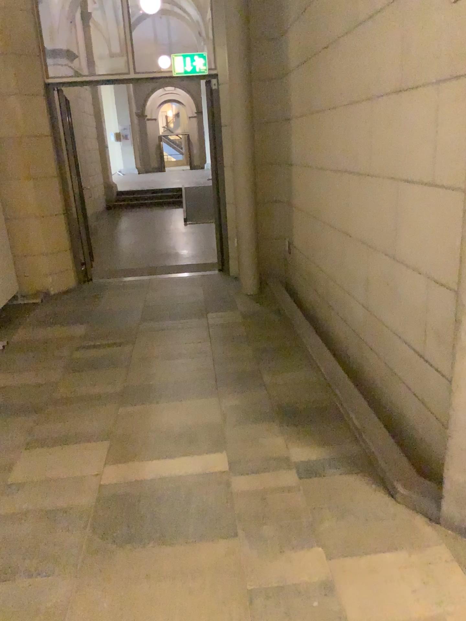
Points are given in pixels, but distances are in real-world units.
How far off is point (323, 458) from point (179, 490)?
695mm

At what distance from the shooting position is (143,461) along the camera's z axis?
99.1 inches

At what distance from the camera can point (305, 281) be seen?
182 inches

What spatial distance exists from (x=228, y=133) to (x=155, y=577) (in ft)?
12.8

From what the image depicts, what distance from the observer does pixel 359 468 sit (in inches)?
93.5

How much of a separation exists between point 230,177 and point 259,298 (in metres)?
1.19

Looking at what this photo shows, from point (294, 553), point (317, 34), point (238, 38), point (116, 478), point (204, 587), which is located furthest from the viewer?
point (238, 38)

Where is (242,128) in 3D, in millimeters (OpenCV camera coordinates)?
(100, -1624, 4777)

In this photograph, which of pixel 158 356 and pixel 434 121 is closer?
pixel 434 121

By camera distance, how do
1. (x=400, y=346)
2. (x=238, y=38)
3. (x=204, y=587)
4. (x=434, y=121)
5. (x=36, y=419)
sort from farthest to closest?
(x=238, y=38), (x=36, y=419), (x=400, y=346), (x=434, y=121), (x=204, y=587)

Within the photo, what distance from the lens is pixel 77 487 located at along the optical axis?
234cm

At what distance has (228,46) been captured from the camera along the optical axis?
15.1 feet

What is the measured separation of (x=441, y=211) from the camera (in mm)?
2104

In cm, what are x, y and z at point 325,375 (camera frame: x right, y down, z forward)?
(59, 46, 329)

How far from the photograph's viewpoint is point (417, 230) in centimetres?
235

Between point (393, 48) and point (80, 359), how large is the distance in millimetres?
2816

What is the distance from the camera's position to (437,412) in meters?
2.31

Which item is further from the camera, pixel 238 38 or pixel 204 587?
pixel 238 38

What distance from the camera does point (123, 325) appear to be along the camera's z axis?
4441mm

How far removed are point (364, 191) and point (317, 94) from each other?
43.4 inches

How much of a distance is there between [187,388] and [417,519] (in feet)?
5.36

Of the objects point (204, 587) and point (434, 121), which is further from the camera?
point (434, 121)

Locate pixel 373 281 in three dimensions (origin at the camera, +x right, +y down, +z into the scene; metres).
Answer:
(0.82, -0.13, 2.98)
